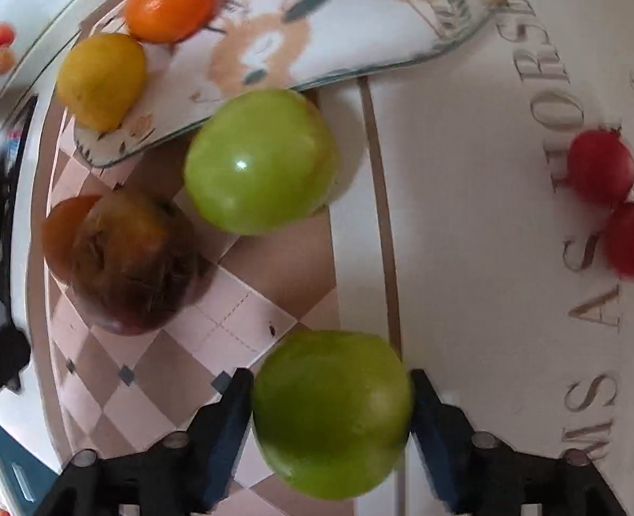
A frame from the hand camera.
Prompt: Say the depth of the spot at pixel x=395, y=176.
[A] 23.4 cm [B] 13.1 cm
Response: B

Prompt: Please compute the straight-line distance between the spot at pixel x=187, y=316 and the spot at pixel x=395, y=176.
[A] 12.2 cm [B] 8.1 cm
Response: A

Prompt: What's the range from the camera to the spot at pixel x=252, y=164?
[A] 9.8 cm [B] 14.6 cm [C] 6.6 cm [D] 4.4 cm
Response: A

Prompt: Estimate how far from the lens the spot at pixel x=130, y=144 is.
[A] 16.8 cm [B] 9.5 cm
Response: A

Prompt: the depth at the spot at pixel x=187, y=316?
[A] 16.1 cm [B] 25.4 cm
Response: A

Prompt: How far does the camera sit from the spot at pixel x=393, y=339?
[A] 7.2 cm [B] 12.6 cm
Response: B

